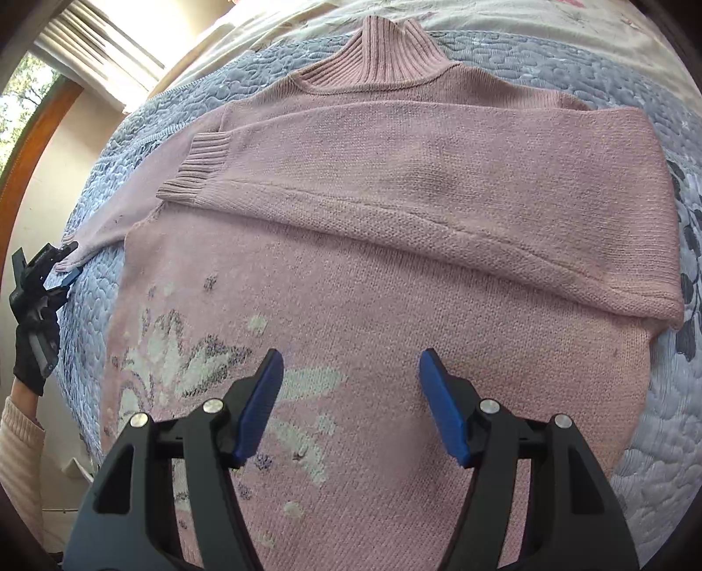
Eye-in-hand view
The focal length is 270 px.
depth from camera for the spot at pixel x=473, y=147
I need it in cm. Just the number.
14.4
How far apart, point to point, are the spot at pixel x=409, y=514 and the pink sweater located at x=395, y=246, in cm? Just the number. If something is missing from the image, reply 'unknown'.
14.7
